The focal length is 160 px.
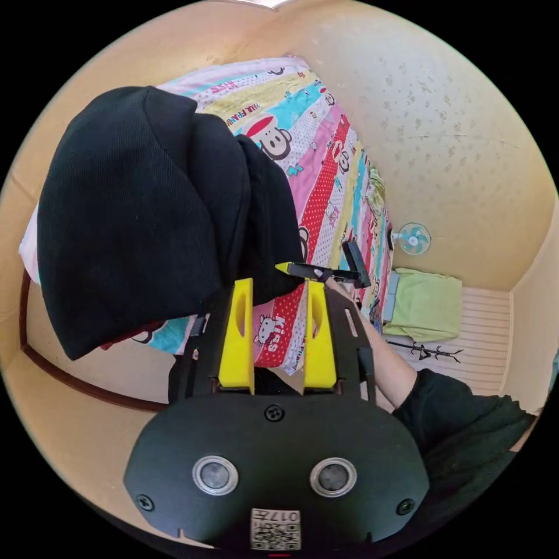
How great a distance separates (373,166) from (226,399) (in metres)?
1.571

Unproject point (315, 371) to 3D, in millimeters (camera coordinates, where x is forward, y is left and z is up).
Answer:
(66, -15, -37)

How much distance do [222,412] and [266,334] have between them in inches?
15.22

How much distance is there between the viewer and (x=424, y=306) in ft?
5.872

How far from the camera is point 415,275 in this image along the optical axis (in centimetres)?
197.7

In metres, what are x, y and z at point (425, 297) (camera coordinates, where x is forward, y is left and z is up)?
(1.820, -2.082, -0.163)

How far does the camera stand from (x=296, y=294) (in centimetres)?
49.9

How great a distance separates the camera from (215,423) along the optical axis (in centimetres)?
4.1

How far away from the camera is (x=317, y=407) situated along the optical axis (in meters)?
0.048

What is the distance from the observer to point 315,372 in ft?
0.214

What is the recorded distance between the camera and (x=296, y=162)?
0.449 m

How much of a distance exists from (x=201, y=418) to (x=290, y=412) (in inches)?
1.24

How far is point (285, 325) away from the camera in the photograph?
472 millimetres

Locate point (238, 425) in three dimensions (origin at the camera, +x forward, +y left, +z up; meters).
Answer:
(0.042, 0.014, -0.046)

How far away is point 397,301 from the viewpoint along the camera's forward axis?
2.046 metres

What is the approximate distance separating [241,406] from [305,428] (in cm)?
2.3
